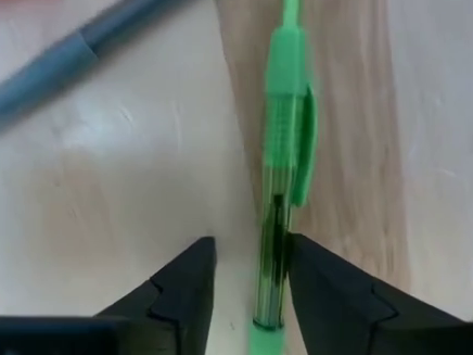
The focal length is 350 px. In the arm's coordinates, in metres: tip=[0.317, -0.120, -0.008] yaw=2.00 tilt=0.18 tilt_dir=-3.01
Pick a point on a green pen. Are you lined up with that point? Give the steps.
Green pen: pixel (291, 105)
Where the gripper would land: (252, 252)
Offset right in the picture ≈ 0.008 m
Offset up in the picture ≈ 0.044 m
Picture right, in the arm's axes = (cos(yaw), sin(yaw)) = (cos(2.00), sin(2.00)) = (-0.416, 0.909)
Picture up, in the arm's axes = (-sin(yaw), cos(yaw)) = (-0.909, -0.416)
Move = offset right × picture right + offset up × picture up = 0.008 × (-0.416, 0.909) + 0.044 × (-0.909, -0.416) = (-0.043, -0.011) m
New position = tip + move = (0.317, -0.120) + (-0.043, -0.011) = (0.274, -0.131) m
Distance to move = √((-0.043)² + (-0.011)²) = 0.044 m
Lined up (within 0.02 m)? 0.044 ≥ 0.02, so no
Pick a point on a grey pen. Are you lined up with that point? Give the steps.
Grey pen: pixel (69, 58)
Where the gripper would land: (252, 252)
Offset right in the picture ≈ -0.051 m
Offset up in the picture ≈ 0.057 m
Picture right, in the arm's axes = (cos(yaw), sin(yaw)) = (cos(2.00), sin(2.00)) = (-0.416, 0.909)
Picture up, in the arm's axes = (-sin(yaw), cos(yaw)) = (-0.909, -0.416)
Move = offset right × picture right + offset up × picture up = -0.051 × (-0.416, 0.909) + 0.057 × (-0.909, -0.416) = (-0.031, -0.070) m
New position = tip + move = (0.317, -0.120) + (-0.031, -0.070) = (0.286, -0.190) m
Distance to move = √((-0.031)² + (-0.070)²) = 0.077 m
Lined up (within 0.02 m)? 0.077 ≥ 0.02, so no
